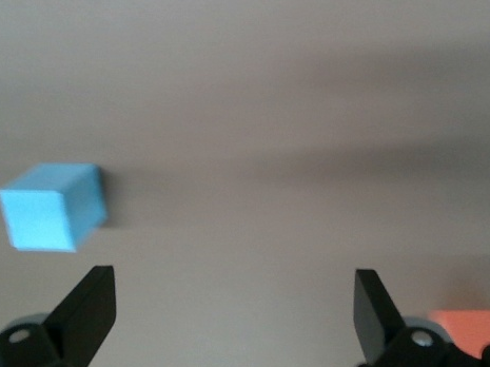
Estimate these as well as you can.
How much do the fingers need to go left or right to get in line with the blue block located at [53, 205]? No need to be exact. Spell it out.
Seventeen centimetres to the left.
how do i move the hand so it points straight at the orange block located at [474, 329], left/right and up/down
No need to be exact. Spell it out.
Twenty-two centimetres to the right / sixteen centimetres down.
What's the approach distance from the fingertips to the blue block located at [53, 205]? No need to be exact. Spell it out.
Nineteen centimetres.
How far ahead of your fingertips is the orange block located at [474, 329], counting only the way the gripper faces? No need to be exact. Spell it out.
Twenty-one centimetres.
